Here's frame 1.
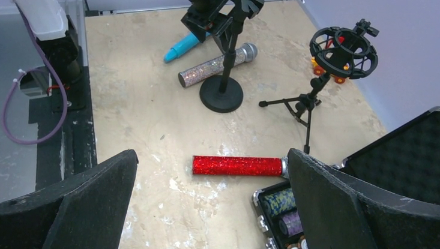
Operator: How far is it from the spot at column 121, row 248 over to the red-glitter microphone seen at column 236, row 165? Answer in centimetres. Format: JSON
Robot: {"result_cm": 26.1}
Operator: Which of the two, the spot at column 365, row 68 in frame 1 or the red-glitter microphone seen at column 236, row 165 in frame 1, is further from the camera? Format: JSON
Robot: {"result": "spot at column 365, row 68 in frame 1"}
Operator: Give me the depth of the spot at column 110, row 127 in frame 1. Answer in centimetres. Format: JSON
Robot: {"result_cm": 57.2}
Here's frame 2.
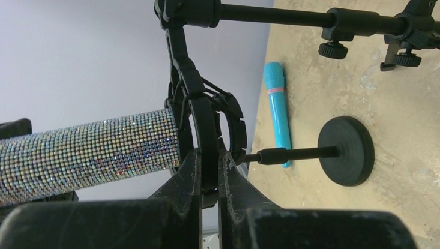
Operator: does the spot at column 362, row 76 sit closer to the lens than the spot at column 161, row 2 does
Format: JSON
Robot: {"result": false}
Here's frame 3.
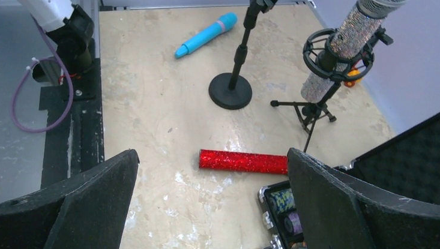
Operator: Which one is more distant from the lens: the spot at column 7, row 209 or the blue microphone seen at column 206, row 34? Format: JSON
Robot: {"result": "blue microphone seen at column 206, row 34"}
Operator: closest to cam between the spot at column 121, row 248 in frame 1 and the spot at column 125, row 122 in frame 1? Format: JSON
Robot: {"result": "spot at column 121, row 248 in frame 1"}
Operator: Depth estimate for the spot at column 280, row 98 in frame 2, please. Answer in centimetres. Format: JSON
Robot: {"result_cm": 57.7}
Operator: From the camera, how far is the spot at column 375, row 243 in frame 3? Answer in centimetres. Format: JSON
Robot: {"result_cm": 7.2}
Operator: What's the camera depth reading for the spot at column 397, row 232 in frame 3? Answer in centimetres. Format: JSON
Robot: {"result_cm": 6.3}
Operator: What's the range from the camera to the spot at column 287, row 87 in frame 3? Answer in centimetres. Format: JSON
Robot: {"result_cm": 70.3}
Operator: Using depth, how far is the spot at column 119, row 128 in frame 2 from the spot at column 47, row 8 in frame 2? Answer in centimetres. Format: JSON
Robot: {"result_cm": 60.6}
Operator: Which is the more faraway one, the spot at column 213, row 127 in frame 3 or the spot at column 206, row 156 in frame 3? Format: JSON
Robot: {"result": "spot at column 213, row 127 in frame 3"}
